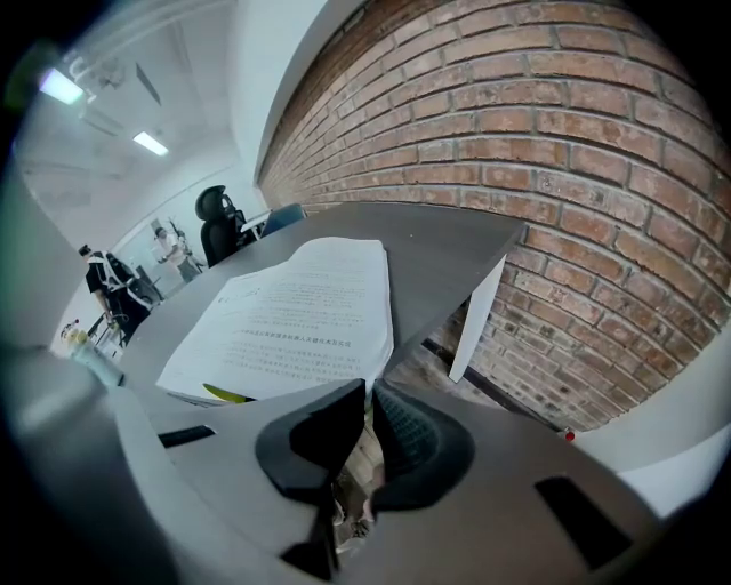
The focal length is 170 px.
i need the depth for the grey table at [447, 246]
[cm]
25.2 cm.
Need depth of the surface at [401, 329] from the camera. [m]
0.153 m.
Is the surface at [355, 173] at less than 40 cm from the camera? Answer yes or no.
No.
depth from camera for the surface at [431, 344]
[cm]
89.2 cm.
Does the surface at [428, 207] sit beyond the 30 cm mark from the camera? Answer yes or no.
Yes.
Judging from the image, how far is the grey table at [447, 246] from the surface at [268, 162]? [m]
2.524 m.
